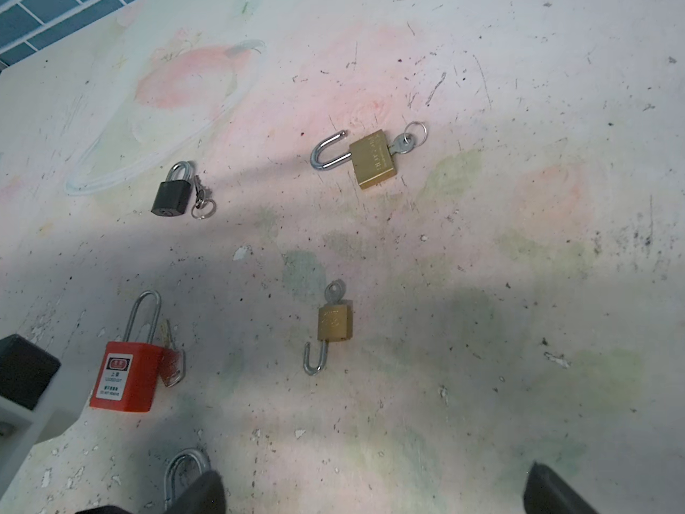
If you cut out the red safety padlock at (127,377) and the small brass padlock at (370,154) and pasted them in a row reversing their left-to-right order, which would be leftmost, the small brass padlock at (370,154) or the red safety padlock at (127,377)? the small brass padlock
If the red safety padlock at (127,377) tows the small brass padlock at (370,154) behind it, which way is the pair heading in the image, left or right? left
